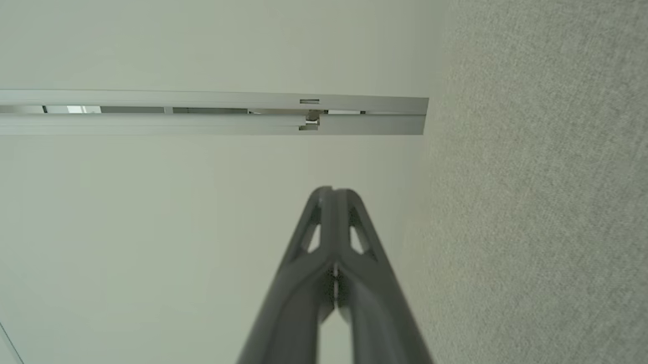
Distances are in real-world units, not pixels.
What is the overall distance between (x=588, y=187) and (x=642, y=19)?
7.2 cm

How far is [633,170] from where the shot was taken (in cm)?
16.1

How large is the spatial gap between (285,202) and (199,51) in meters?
0.226

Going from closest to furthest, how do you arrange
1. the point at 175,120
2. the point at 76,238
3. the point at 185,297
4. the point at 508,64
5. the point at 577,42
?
the point at 577,42, the point at 508,64, the point at 175,120, the point at 76,238, the point at 185,297

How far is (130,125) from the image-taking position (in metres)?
0.502

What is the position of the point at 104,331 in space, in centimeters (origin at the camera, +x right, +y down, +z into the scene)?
(-36.1, 24.7, 68.3)

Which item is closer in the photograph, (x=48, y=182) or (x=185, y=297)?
(x=48, y=182)

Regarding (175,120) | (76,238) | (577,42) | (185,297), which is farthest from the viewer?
(185,297)

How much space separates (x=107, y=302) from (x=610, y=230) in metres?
0.682

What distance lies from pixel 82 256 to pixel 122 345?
0.645 feet

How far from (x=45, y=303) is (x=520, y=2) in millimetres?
747

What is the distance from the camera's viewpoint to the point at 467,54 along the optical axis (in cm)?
32.8

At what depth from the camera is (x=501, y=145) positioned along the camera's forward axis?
26.7cm

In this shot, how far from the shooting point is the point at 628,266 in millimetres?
166

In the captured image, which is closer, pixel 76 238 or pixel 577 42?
pixel 577 42

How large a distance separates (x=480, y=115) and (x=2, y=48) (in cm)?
50.5

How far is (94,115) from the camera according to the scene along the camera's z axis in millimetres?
498

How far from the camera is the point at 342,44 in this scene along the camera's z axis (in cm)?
47.6

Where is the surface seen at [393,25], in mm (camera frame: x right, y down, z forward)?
(84, -189, 491)

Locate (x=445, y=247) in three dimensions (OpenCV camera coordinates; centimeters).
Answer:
(10.9, 5.8, 37.2)

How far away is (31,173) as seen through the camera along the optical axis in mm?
523

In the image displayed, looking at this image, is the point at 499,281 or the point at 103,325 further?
the point at 103,325

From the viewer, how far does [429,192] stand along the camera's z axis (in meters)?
0.423
